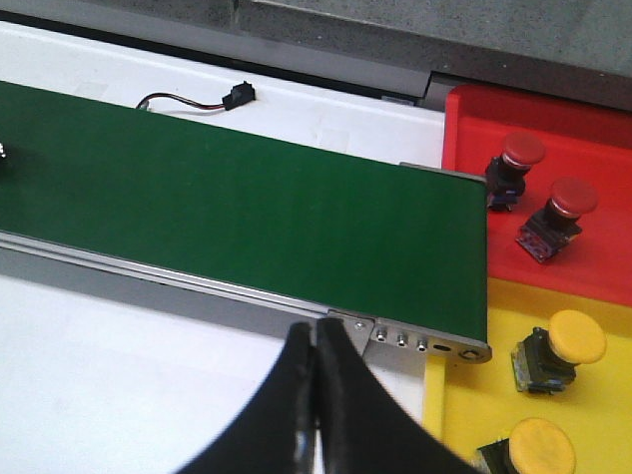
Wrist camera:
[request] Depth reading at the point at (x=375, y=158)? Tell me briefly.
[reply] About 52.3 cm from the camera.
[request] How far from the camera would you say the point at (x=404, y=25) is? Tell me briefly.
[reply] Its depth is about 50.3 cm.
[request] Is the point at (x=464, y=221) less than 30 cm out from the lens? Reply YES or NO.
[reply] NO.
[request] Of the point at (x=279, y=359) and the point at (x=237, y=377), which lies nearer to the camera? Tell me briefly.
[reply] The nearer one is the point at (x=279, y=359).
